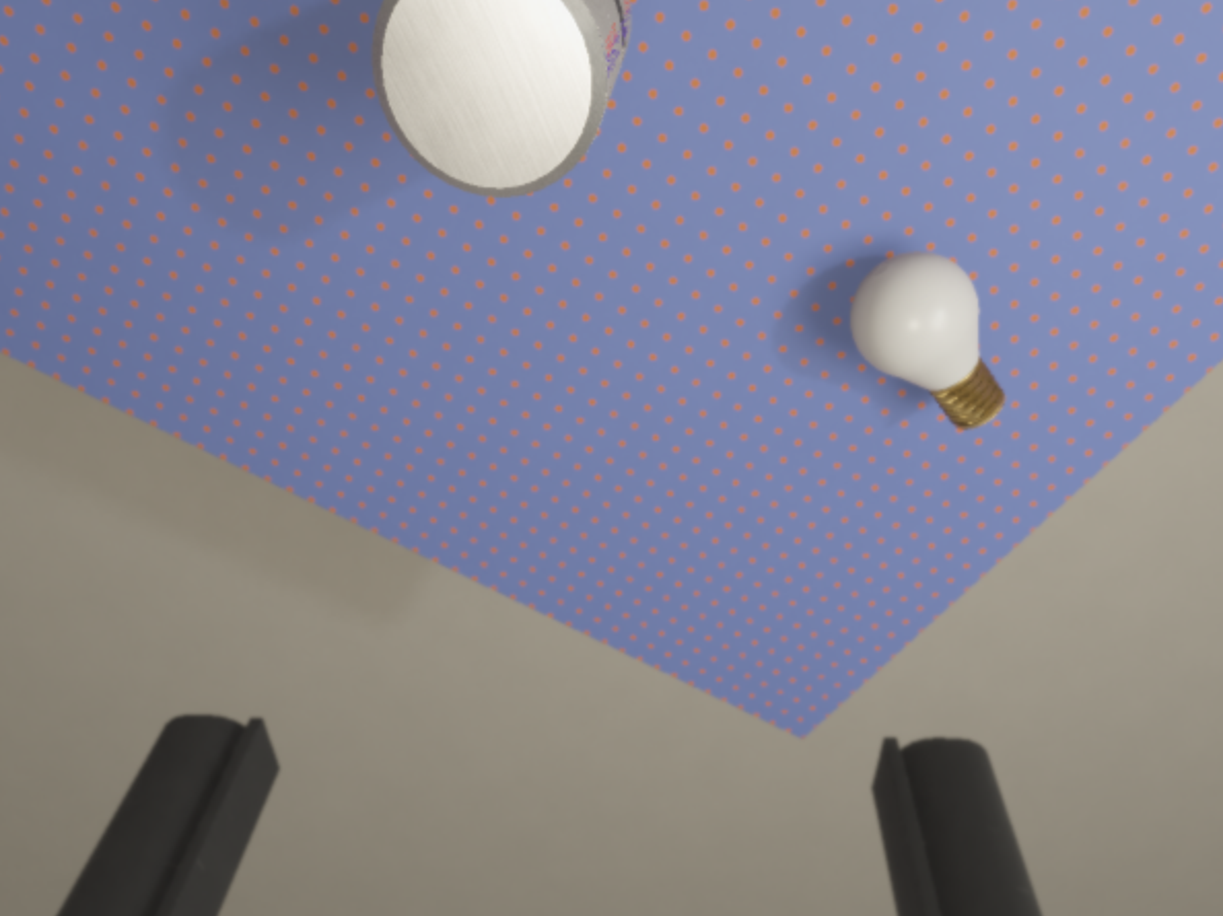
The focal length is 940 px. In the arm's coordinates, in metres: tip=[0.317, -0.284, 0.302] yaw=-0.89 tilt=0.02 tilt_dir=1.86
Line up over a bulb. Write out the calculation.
Bulb: pixel (927, 334)
Spot straight below the gripper: (661, 123)
Gap right in the picture ≈ 0.109 m
Gap up in the picture ≈ -0.064 m
Picture right, in the arm's axes = (cos(yaw), sin(yaw)) = (cos(-0.89), sin(-0.89)) = (0.629, -0.777)
Picture up, in the arm's axes = (-sin(yaw), cos(yaw)) = (0.777, 0.629)
Move = gap right × picture right + gap up × picture up = 0.109 × (0.629, -0.777) + (-0.064) × (0.777, 0.629) = (0.019, -0.125) m
Goal = tip + move = (0.317, -0.284) + (0.019, -0.125) = (0.336, -0.409) m
Distance to move = √(0.019² + (-0.125)²) = 0.126 m
Lined up before moving (within 0.02 m)? 0.126 ≥ 0.02, so no
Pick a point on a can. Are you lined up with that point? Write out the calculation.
Can: pixel (499, 75)
Spot straight below the gripper: (661, 123)
Gap right in the picture ≈ -0.041 m
Gap up in the picture ≈ 0.040 m
Picture right, in the arm's axes = (cos(yaw), sin(yaw)) = (cos(-0.89), sin(-0.89)) = (0.629, -0.777)
Picture up, in the arm's axes = (-sin(yaw), cos(yaw)) = (0.777, 0.629)
Move = gap right × picture right + gap up × picture up = -0.041 × (0.629, -0.777) + 0.040 × (0.777, 0.629) = (0.005, 0.057) m
Goal = tip + move = (0.317, -0.284) + (0.005, 0.057) = (0.322, -0.227) m
Distance to move = √(0.005² + 0.057²) = 0.057 m
Lined up (within 0.02 m)? 0.057 ≥ 0.02, so no
